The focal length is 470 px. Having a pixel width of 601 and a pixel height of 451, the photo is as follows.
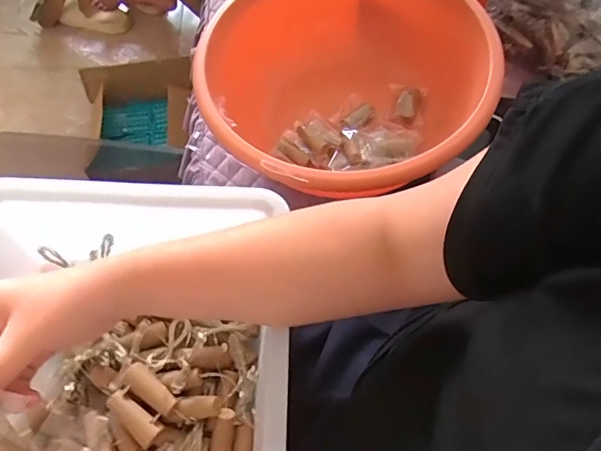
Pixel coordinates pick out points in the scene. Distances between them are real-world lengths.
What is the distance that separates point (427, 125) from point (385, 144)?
0.112 meters

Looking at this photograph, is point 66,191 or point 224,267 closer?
point 224,267

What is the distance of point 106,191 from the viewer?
43.3 cm

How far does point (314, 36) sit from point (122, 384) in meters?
0.535

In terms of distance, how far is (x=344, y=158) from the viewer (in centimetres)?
63.4

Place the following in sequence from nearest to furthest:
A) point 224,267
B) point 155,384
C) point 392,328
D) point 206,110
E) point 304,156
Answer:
1. point 224,267
2. point 155,384
3. point 392,328
4. point 206,110
5. point 304,156

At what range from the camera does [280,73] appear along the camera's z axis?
0.748 metres

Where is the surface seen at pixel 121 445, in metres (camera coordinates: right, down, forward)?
(-0.147, 0.180, 0.404)

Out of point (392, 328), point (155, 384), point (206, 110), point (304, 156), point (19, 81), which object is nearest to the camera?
point (155, 384)

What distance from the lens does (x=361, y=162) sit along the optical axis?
624mm

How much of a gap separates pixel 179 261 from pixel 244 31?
0.485 metres

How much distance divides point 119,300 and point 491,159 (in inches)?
10.21

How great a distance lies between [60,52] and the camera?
4.404 ft

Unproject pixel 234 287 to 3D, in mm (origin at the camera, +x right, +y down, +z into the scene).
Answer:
(-48, 46, 353)

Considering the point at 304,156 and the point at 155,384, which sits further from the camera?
the point at 304,156

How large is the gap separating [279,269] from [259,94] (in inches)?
19.39

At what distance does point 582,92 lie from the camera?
216 millimetres

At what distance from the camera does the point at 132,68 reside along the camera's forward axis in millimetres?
1041

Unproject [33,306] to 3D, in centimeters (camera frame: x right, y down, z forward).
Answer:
(-17.3, 5.2, 31.4)

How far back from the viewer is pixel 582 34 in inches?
26.25

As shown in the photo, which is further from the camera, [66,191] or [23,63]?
[23,63]

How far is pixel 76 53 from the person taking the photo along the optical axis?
52.78 inches

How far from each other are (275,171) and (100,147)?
1.906 feet
